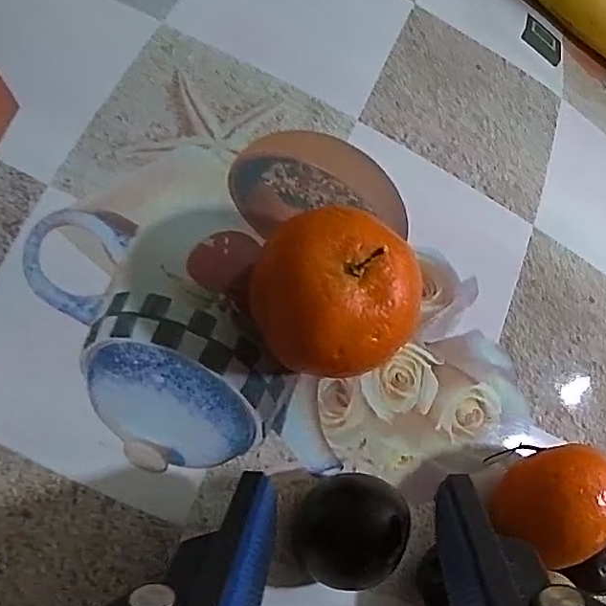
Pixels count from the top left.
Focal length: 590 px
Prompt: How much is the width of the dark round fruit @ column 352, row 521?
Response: I'd estimate 2.6 centimetres.

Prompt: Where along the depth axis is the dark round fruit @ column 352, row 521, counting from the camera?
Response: Roughly 12.2 centimetres from the viewpoint.

